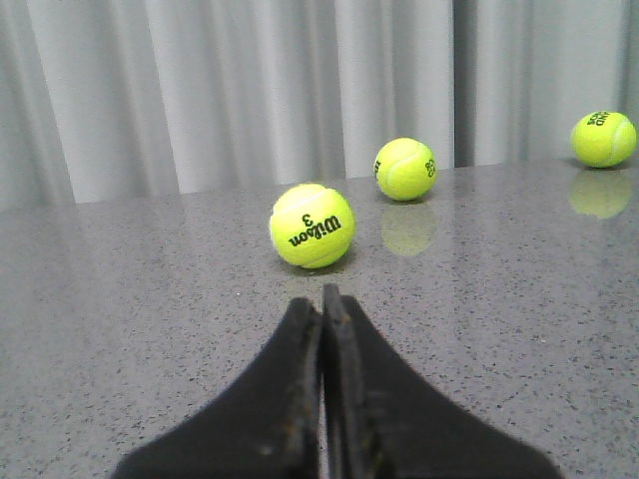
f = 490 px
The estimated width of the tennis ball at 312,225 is 7cm.
